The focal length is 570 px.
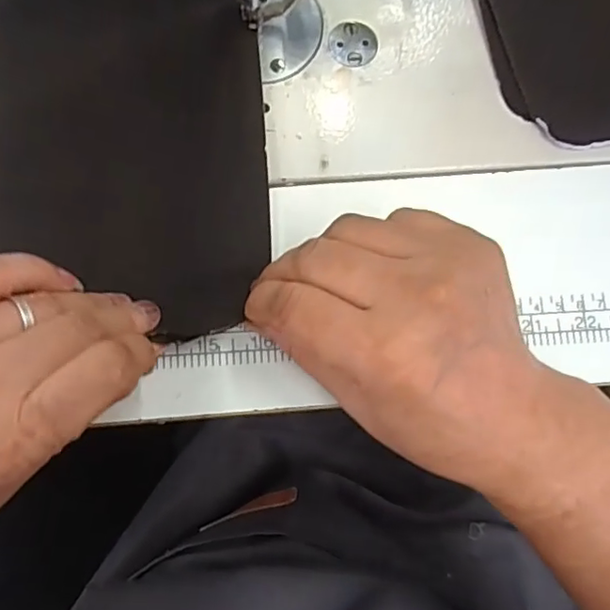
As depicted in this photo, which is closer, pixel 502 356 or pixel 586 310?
pixel 502 356

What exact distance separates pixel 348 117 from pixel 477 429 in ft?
0.540

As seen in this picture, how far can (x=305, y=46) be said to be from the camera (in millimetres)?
295

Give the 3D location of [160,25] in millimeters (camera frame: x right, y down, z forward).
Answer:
(-72, -137, 285)

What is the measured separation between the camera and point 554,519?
0.215 m

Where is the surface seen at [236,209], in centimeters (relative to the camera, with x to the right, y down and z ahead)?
(-3.3, -4.5, 27.2)

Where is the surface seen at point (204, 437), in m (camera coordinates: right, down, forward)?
(-0.075, 0.098, 0.416)

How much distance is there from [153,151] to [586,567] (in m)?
0.255

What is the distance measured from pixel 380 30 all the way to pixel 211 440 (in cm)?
28.8

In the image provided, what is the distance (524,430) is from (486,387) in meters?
0.023

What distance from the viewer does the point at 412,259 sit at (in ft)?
0.666

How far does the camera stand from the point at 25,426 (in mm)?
172

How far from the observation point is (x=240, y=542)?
1.128ft

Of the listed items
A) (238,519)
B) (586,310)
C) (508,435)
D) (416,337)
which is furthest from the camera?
(238,519)

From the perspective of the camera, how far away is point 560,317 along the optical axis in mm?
273

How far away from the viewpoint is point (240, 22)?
11.43 inches

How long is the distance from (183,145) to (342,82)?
0.086m

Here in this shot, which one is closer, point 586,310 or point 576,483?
point 576,483

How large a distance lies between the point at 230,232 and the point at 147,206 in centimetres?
4.1

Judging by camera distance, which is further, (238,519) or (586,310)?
(238,519)

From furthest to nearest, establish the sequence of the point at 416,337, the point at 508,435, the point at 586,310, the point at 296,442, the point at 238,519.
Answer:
1. the point at 296,442
2. the point at 238,519
3. the point at 586,310
4. the point at 508,435
5. the point at 416,337

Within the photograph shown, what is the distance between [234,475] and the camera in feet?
1.420

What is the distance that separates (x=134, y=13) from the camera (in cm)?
28.4
